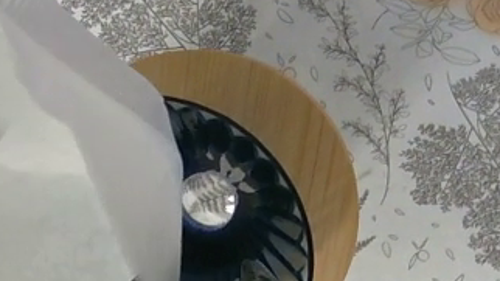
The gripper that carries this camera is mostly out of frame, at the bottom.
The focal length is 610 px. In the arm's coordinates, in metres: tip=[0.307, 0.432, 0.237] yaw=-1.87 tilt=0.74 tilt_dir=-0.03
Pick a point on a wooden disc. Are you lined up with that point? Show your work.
Wooden disc: at (241, 89)
Going straight down, the gripper lands at: (292, 170)
Gap right in the picture ≈ -0.004 m
Gap up in the picture ≈ 0.046 m
Picture right, in the arm's axes = (cos(yaw), sin(yaw)) = (cos(-1.87), sin(-1.87)) = (-0.295, -0.956)
Picture up, in the arm's axes = (-sin(yaw), cos(yaw)) = (0.956, -0.295)
Move = gap right * picture right + gap up * picture up = -0.004 * (-0.295, -0.956) + 0.046 * (0.956, -0.295) = (0.045, -0.010) m
New position = tip + move = (0.307, 0.432) + (0.045, -0.010) = (0.352, 0.422) m
Distance to move = sqrt(0.045^2 + (-0.010)^2) = 0.046 m
Lined up (within 0.02 m)? 0.046 >= 0.02, so no
